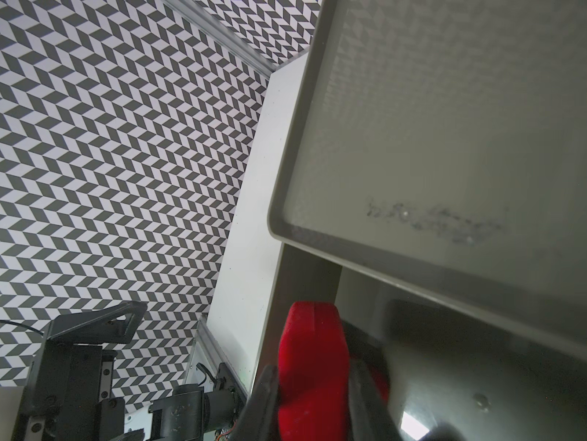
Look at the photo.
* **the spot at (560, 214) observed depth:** 0.054 m.
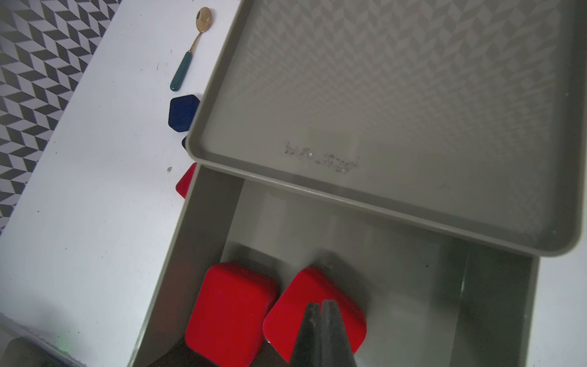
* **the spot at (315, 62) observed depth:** 0.126 m.
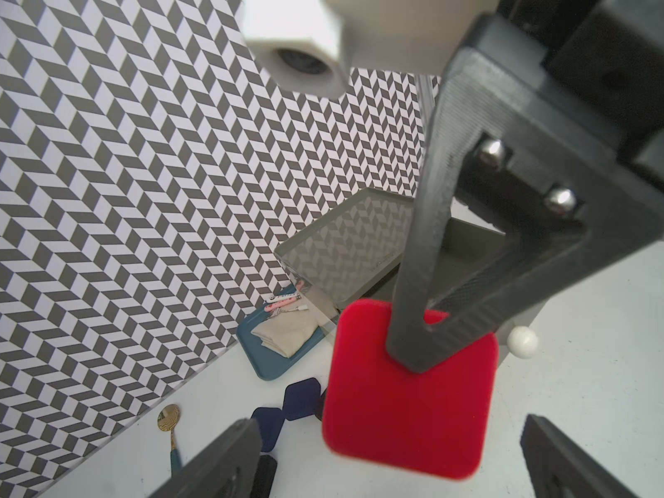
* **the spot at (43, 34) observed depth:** 0.437 m.
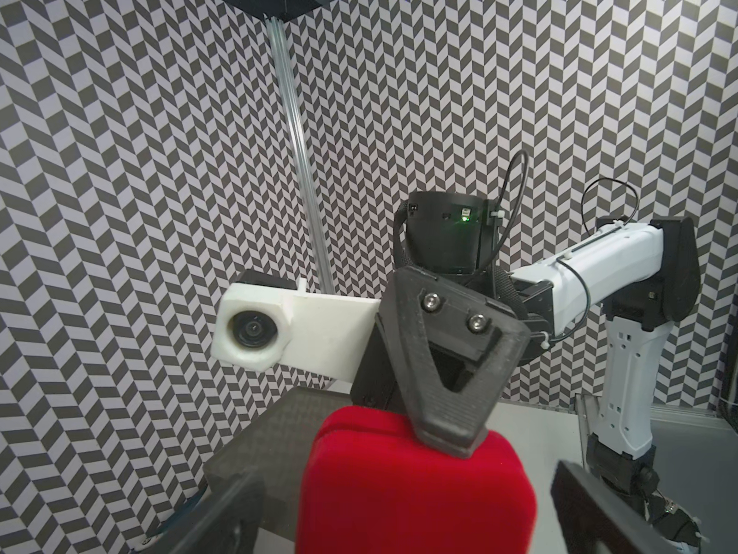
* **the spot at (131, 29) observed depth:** 0.553 m.
